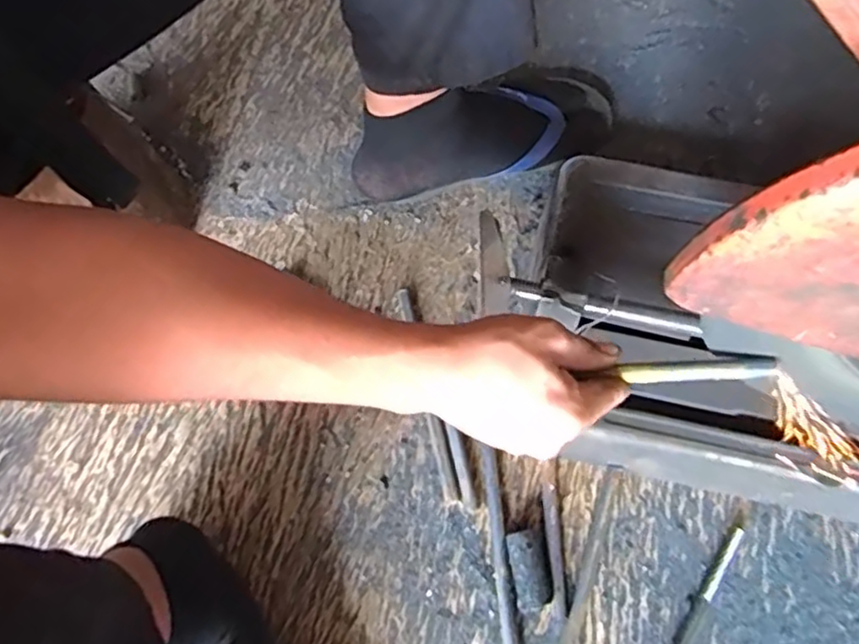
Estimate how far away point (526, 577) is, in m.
0.512
